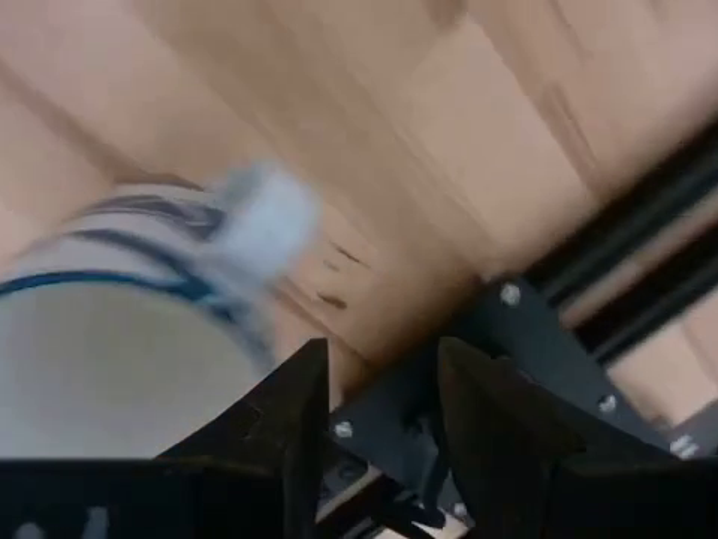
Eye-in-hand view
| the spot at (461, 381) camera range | 90 mm. |
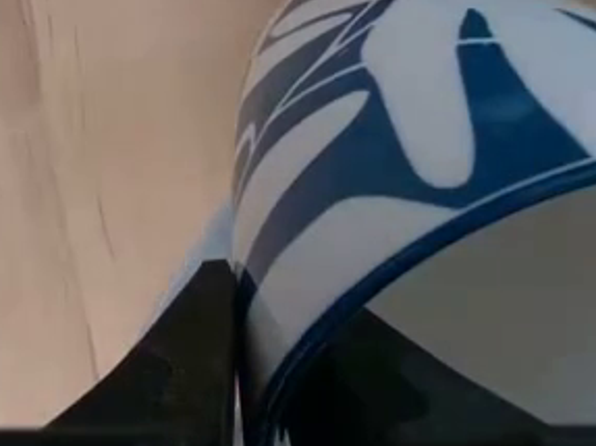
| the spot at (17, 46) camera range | 244 mm. |
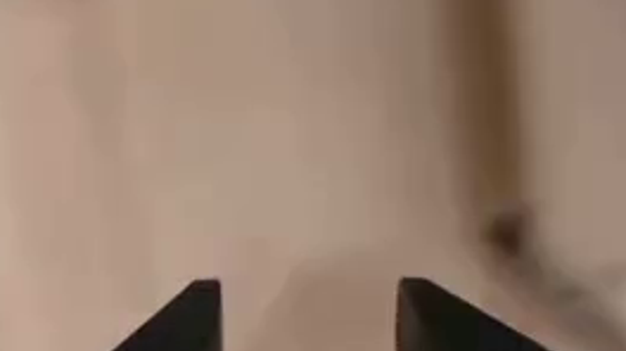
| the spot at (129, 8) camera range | 256 mm. |
